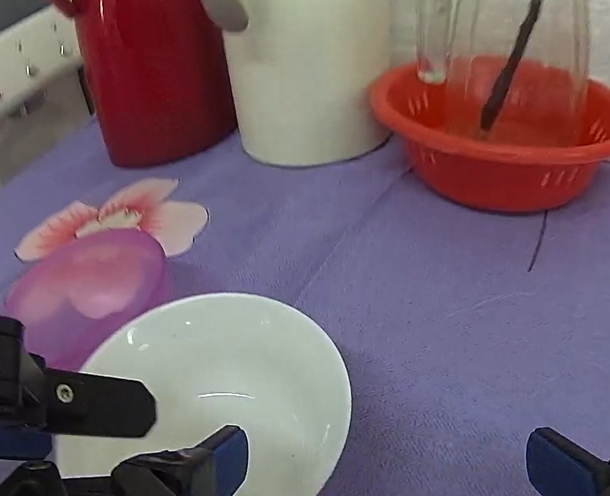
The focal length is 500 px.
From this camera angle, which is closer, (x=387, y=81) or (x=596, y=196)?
(x=596, y=196)

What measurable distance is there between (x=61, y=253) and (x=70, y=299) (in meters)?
0.031

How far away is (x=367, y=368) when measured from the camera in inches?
9.35

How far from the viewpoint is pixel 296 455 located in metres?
0.187

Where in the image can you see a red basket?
(499, 133)

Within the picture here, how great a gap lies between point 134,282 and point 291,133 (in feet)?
0.577

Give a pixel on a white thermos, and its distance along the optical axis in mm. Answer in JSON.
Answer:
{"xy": [301, 10], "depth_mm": 324}

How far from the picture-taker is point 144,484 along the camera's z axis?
7.5 centimetres

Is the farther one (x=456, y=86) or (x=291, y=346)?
(x=456, y=86)

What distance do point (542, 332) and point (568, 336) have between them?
1.4cm

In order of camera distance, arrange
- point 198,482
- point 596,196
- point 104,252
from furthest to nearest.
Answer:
point 596,196 > point 104,252 > point 198,482

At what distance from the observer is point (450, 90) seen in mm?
330

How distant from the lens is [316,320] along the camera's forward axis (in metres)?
0.266

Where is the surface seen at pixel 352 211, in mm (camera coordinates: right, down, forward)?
(31, -25, 341)

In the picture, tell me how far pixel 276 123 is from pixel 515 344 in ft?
0.791

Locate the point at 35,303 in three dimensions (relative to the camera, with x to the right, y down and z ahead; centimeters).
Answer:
(-15.7, 2.7, 26.4)

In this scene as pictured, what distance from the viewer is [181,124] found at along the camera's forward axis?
0.438m

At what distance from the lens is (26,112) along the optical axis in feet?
1.861

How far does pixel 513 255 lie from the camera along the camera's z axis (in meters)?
0.286

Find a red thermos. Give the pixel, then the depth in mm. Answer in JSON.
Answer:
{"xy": [143, 10], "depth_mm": 384}
